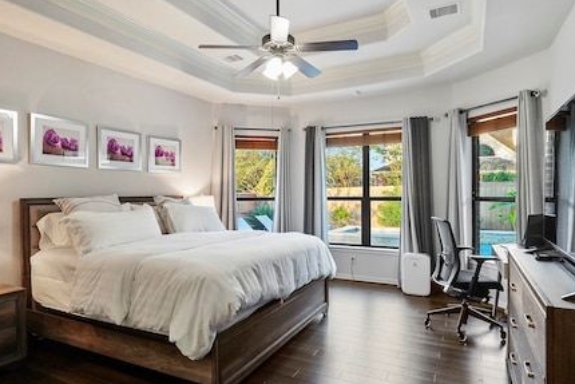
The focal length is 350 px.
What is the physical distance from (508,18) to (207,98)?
3.77 m

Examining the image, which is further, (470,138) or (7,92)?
(470,138)

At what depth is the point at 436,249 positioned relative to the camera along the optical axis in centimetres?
472

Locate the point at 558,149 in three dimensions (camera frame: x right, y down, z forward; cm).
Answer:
(154, -24, 203)

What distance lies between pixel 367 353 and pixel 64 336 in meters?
2.45

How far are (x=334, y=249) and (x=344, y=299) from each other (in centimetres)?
113

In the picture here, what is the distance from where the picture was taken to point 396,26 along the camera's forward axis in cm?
363

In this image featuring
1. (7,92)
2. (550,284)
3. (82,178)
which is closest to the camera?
(550,284)

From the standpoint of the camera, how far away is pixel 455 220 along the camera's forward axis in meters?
4.45

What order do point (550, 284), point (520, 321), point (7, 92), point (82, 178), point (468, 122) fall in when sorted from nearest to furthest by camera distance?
point (550, 284), point (520, 321), point (7, 92), point (82, 178), point (468, 122)

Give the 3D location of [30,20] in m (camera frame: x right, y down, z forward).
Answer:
(-2.05, -1.36, 2.80)

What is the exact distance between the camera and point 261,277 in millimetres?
2554

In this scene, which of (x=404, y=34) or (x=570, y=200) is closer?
(x=570, y=200)

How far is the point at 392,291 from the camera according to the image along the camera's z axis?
480 cm

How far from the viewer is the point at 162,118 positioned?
4591 mm

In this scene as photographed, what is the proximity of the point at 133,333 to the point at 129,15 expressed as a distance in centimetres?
269

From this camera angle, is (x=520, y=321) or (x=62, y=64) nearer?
(x=520, y=321)

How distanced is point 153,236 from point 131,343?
3.75 ft

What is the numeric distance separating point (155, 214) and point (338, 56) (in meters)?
2.88

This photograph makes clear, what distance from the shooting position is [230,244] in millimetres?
3041

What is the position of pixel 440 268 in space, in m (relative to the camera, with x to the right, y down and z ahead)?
(1.57, 0.79, 3.66)

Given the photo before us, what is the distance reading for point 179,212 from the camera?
400 centimetres

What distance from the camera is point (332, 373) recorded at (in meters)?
2.61
